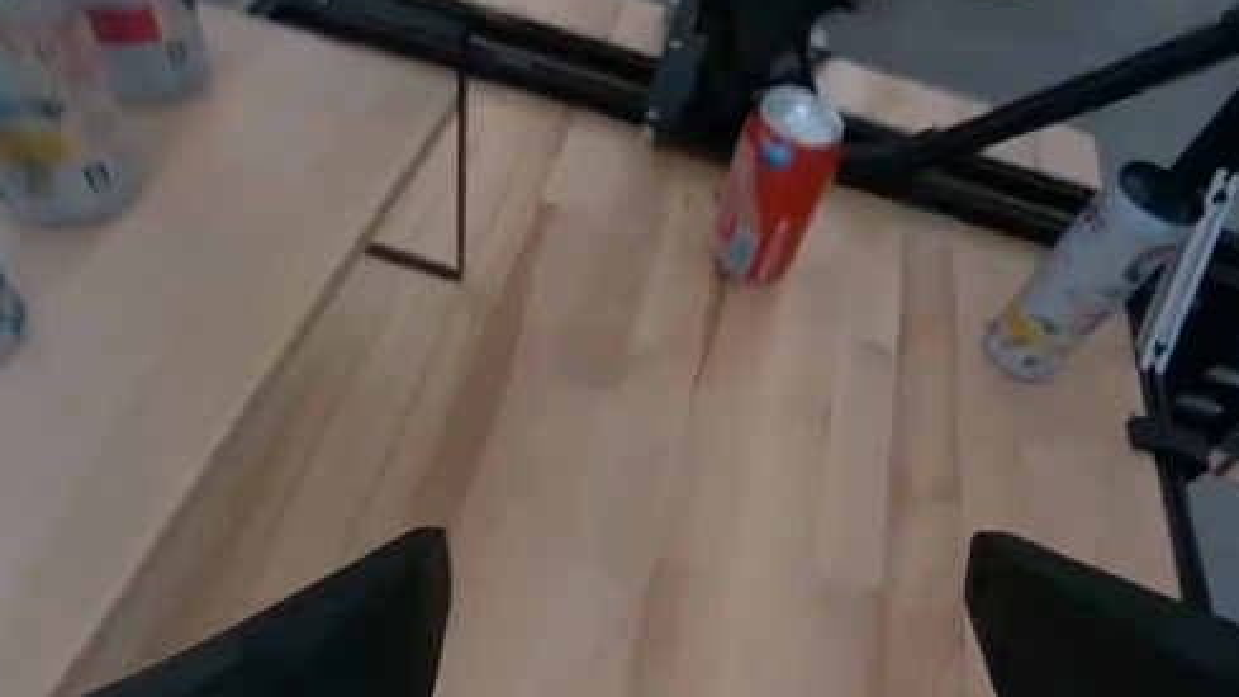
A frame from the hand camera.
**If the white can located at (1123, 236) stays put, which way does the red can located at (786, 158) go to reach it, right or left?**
Right.

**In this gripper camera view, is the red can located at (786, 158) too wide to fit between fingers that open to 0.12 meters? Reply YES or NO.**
NO.

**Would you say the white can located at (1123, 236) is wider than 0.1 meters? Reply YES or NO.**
NO.

